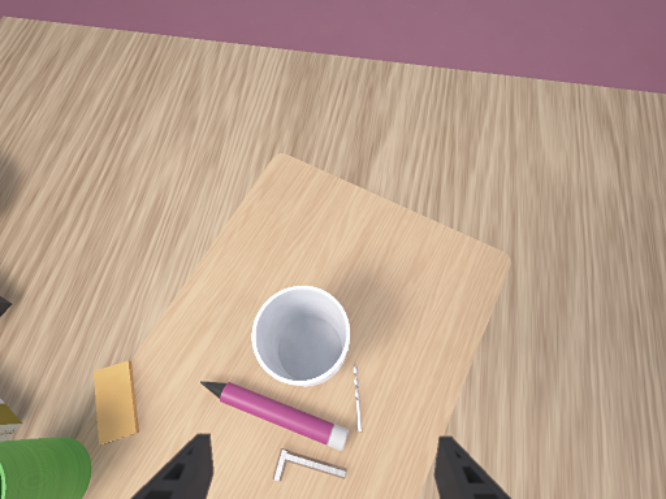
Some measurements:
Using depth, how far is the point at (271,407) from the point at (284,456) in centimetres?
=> 4
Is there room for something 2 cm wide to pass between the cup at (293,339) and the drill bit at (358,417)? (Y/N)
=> N
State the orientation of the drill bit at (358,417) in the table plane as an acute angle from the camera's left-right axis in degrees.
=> 87
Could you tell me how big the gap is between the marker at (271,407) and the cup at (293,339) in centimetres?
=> 2
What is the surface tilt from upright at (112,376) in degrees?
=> 90
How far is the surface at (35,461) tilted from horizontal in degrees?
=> 89
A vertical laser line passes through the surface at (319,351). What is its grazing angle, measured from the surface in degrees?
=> 90
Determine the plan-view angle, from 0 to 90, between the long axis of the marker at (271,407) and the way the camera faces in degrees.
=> 67
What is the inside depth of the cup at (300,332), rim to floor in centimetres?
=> 8
